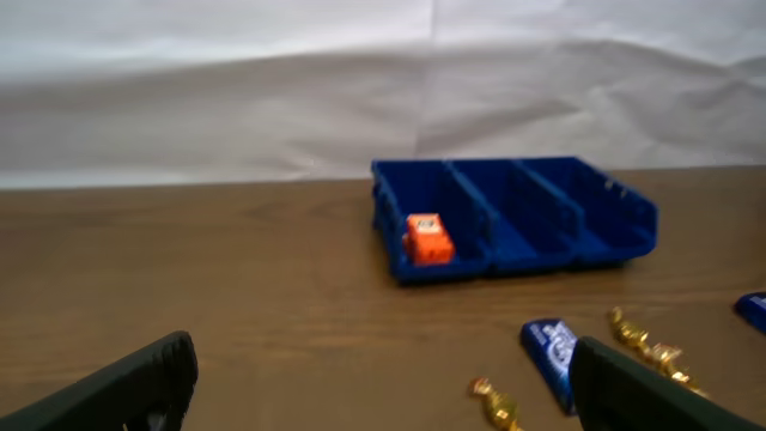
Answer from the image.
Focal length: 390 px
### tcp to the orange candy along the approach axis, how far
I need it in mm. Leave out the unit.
281

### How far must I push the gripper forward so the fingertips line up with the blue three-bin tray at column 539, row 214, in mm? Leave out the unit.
362

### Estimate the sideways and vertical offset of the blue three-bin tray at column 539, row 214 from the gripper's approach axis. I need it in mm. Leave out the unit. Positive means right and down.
+176, +134

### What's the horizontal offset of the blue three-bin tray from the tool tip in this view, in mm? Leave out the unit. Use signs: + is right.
+176

